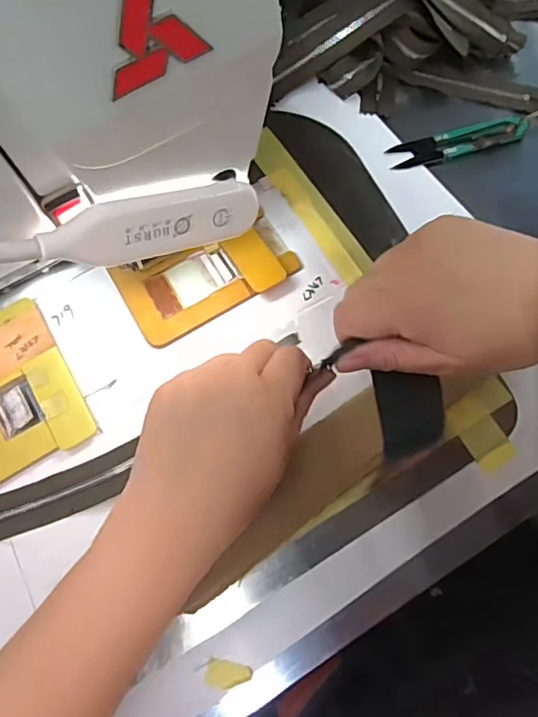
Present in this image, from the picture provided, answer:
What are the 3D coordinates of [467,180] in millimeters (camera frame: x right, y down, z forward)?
(144, -130, 384)

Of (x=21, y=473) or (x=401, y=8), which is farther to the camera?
(x=401, y=8)

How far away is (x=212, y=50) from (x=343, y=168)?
224 millimetres

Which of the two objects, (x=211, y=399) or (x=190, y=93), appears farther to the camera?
(x=211, y=399)

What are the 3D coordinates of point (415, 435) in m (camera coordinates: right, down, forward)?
(0.073, 0.038, 0.271)

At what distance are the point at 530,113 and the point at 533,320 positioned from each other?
24.2 centimetres

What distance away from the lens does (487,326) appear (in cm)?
24.6

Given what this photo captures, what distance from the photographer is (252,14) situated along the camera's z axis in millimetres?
178

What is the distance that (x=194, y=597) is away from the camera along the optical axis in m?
0.288

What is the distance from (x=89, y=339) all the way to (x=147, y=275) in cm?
5.7

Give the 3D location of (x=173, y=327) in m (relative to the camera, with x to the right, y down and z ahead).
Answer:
(-0.063, -0.021, 0.354)

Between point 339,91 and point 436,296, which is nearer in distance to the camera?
point 436,296

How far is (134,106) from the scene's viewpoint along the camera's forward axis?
18.6 cm

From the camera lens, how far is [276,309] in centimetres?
35.8

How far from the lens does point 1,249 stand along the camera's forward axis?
20.5cm

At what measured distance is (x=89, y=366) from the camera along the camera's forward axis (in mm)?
347

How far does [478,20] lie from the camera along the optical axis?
39.5 centimetres

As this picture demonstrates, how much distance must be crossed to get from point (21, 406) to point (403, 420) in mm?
232

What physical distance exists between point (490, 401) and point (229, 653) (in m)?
0.211

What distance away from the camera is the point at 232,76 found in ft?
0.653

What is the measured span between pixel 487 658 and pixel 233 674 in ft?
0.458

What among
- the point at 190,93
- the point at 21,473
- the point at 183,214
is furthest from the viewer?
the point at 21,473

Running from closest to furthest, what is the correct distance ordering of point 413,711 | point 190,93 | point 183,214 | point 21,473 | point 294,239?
point 190,93
point 183,214
point 413,711
point 21,473
point 294,239
